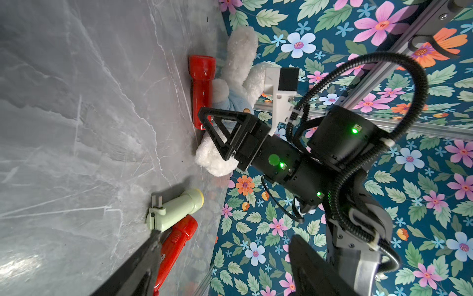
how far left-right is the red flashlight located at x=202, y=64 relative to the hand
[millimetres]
43 mm to the left.
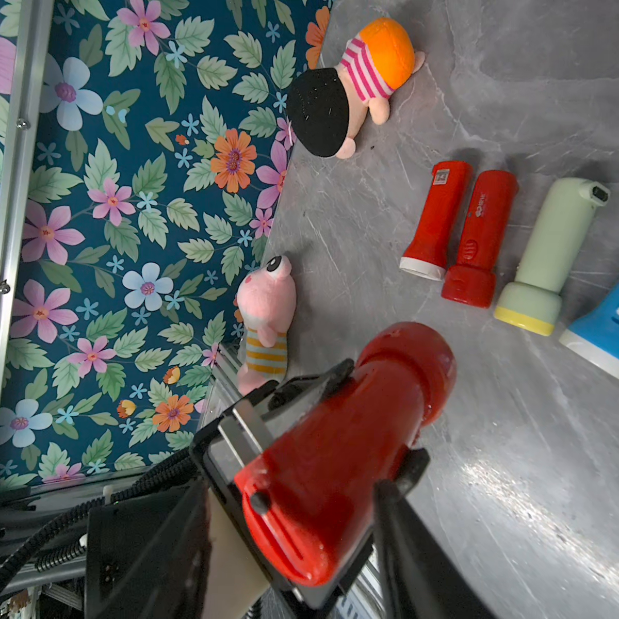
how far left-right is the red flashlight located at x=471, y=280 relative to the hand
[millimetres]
172 mm to the right.
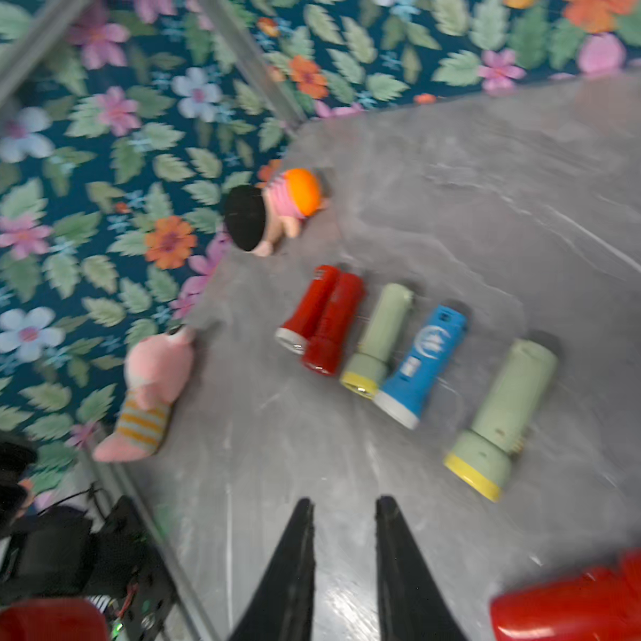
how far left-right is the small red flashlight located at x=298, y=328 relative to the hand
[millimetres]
48 mm to the left.
